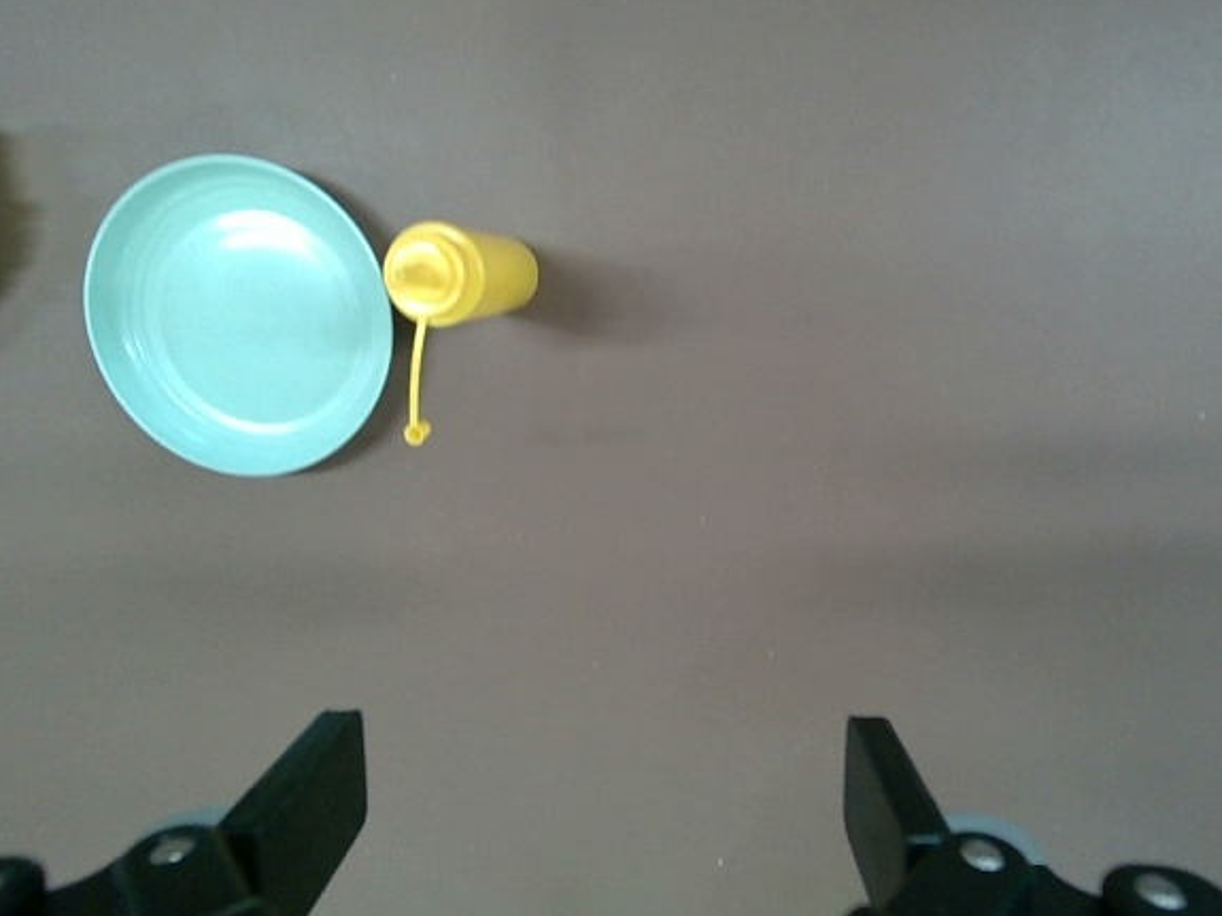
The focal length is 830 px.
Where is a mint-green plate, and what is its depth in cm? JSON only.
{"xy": [239, 313], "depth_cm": 52.9}
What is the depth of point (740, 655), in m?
0.566
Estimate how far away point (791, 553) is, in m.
0.548
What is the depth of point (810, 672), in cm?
56.6
